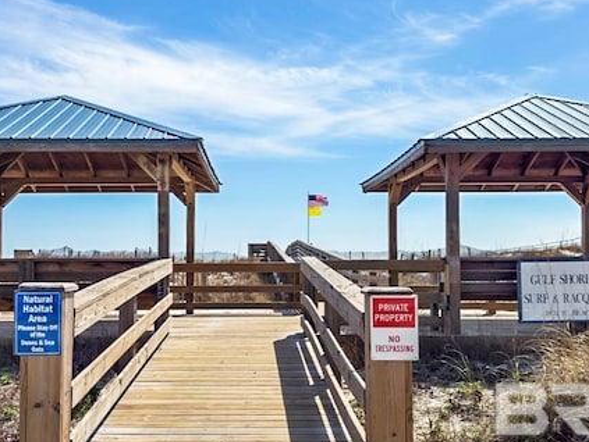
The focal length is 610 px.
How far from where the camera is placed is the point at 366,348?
359cm

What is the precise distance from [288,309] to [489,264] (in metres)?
4.08

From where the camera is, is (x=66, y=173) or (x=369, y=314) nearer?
(x=369, y=314)

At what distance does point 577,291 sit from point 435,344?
6.97 ft

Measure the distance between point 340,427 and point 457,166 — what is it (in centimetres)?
509

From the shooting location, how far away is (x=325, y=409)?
5255mm

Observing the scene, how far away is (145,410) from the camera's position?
5098 millimetres

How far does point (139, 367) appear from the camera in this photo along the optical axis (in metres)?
6.32

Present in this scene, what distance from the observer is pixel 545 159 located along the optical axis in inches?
489

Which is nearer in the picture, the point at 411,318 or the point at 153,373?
the point at 411,318

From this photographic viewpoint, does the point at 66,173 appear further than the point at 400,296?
Yes

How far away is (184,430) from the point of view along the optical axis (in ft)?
15.4

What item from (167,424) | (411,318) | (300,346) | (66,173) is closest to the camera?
(411,318)

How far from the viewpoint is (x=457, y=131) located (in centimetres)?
863

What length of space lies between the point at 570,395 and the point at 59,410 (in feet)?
13.9

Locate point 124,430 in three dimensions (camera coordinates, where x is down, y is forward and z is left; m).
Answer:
(1.58, 4.64, 1.28)

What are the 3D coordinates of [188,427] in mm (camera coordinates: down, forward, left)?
(1594, 4748, 817)

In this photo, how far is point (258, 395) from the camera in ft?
18.4

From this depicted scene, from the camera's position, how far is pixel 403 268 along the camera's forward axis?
944 cm

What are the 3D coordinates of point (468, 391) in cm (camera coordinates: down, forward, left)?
(185, 670, -188)

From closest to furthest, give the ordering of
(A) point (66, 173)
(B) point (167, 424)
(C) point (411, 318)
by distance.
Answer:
(C) point (411, 318)
(B) point (167, 424)
(A) point (66, 173)

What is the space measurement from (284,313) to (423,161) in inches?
143

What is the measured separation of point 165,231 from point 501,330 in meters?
5.34
